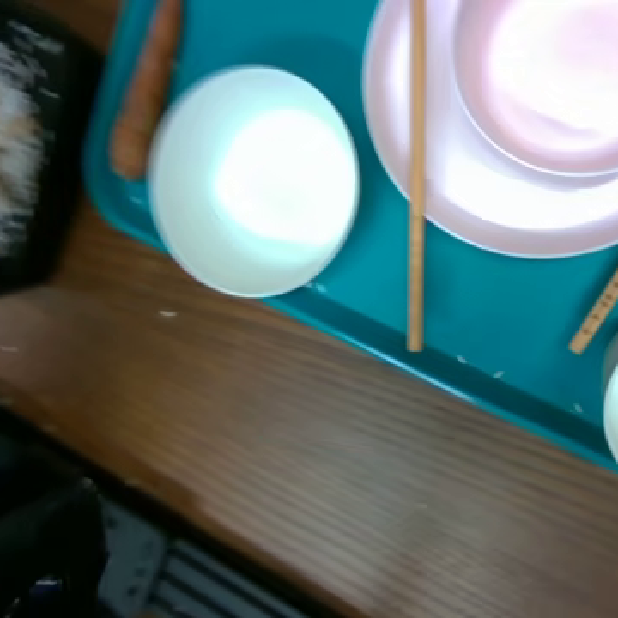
To be horizontally centred in the wrist-camera photo, does the pinkish plate at (527, 213) need to move right or left? left
If the gripper travels 40 cm the way it's pointing, do its fingertips pass the point level with the pinkish plate at (527, 213)? Yes.
